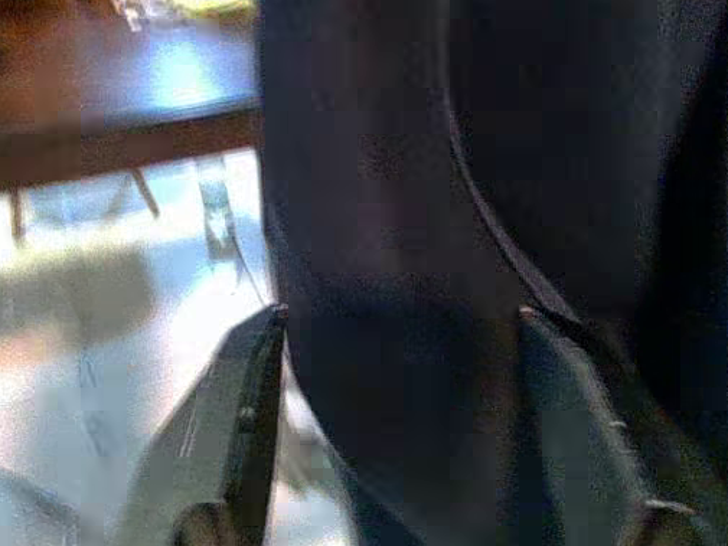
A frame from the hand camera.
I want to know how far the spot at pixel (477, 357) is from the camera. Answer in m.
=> ~0.106 m
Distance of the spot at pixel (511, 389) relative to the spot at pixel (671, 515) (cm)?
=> ~4.1 cm
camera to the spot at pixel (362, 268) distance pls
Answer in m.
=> ~0.102 m
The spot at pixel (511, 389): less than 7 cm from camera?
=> No
